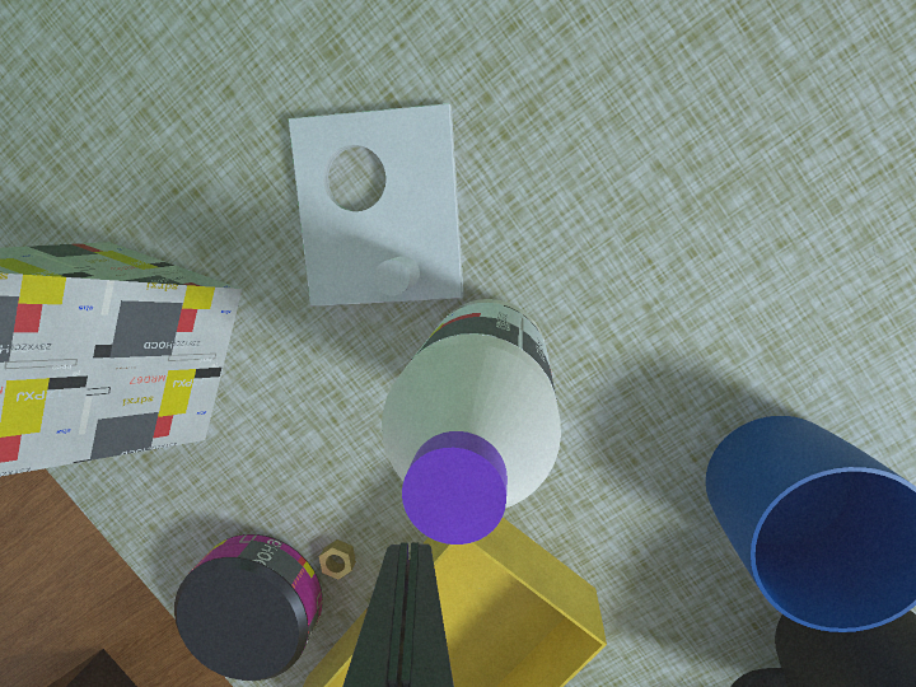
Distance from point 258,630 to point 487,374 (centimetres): 25.5
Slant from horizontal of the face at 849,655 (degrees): 87
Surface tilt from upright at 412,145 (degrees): 90
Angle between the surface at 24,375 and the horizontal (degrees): 61
